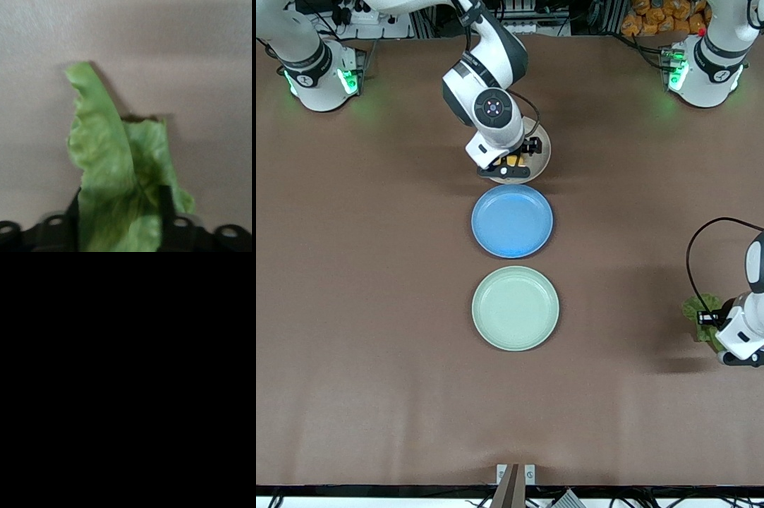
Q1. Wrist camera view: which way, up or down, to aim the gripper at the wrinkled green lettuce leaf near x=115, y=179?
A) up
B) down
A1. A)

Q2. What's the depth of the wrinkled green lettuce leaf near x=115, y=179 in this frame?
A) 4 inches
B) 9 inches
C) 6 inches
D) 2 inches
A2. C)

